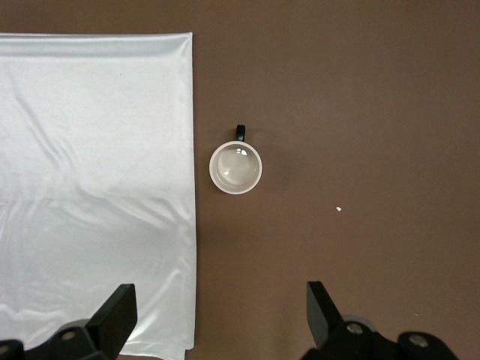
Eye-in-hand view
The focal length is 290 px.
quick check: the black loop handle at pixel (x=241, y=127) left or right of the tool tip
Right.

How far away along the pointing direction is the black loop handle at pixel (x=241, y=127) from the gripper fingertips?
40.9 centimetres.

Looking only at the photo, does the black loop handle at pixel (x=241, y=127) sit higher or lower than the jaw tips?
Higher.

